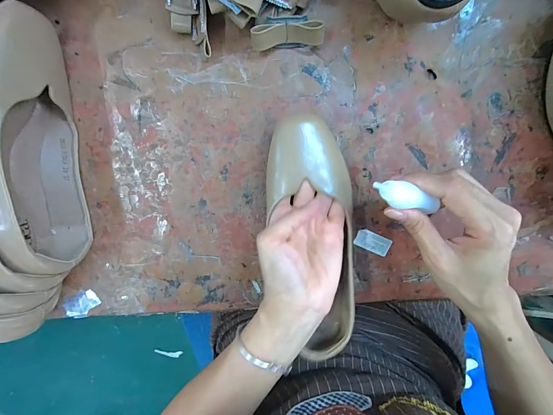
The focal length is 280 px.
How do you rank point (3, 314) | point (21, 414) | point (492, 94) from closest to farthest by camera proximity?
point (3, 314) → point (492, 94) → point (21, 414)

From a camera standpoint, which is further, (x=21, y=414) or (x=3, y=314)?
(x=21, y=414)

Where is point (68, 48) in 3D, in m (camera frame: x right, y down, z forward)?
(-0.203, -0.155, 0.277)

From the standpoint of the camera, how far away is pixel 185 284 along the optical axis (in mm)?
322

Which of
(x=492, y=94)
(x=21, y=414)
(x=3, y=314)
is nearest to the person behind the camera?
(x=3, y=314)

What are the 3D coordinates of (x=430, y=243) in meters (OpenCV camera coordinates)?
(0.120, 0.028, 0.220)

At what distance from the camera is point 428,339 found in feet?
1.207

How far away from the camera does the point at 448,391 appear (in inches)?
13.90

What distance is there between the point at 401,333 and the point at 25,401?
156.4cm

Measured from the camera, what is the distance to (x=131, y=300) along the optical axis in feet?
1.066

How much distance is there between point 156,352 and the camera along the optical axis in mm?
1108

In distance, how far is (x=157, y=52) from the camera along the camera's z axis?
0.922ft

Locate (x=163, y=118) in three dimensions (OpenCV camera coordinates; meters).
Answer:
(-0.116, -0.091, 0.291)

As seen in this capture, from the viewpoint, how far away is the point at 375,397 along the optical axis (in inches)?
10.13

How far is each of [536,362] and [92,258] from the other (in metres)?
0.437

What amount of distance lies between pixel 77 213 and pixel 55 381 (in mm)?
1303

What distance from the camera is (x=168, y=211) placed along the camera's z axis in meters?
0.308

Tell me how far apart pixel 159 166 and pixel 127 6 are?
0.152 m

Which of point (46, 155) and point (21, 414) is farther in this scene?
point (21, 414)

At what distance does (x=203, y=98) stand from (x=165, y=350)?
1129mm

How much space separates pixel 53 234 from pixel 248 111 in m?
0.241

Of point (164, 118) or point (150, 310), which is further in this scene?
point (150, 310)

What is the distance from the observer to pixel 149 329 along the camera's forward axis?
109.4 centimetres
